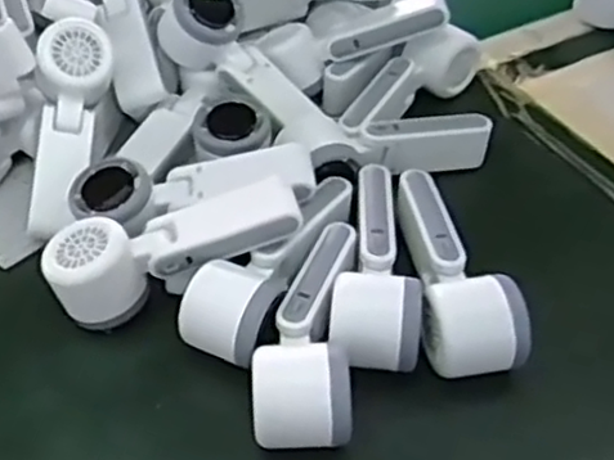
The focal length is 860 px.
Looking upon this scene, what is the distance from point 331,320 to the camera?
52.4 centimetres

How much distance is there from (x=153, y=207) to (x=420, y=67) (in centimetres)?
26.6

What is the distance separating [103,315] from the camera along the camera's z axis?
0.538 metres

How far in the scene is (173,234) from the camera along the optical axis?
0.554 meters

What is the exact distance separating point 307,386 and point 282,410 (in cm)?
1.9

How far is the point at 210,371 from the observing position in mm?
560

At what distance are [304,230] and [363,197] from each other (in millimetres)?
54

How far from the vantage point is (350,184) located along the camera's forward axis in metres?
0.616

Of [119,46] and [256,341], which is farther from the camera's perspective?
[119,46]

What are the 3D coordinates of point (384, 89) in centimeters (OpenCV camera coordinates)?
(6.2, -11.3, 69.3)

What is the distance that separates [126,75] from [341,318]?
0.957 ft

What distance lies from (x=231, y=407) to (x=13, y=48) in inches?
11.91

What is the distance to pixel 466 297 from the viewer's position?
0.529 m

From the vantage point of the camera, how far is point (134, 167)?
0.592m

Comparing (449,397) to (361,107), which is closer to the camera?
(449,397)

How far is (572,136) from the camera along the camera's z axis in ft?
2.388

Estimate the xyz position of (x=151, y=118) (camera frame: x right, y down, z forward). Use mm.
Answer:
(-125, -89, 682)

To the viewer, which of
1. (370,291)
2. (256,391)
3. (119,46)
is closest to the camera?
(256,391)

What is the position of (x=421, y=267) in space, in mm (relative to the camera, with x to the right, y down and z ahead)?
(77, 26, 589)

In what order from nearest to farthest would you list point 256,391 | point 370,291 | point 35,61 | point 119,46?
point 256,391 < point 370,291 < point 35,61 < point 119,46

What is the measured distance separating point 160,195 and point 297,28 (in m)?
0.212

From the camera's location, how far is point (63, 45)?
62.3 centimetres

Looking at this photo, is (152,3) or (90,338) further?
(152,3)
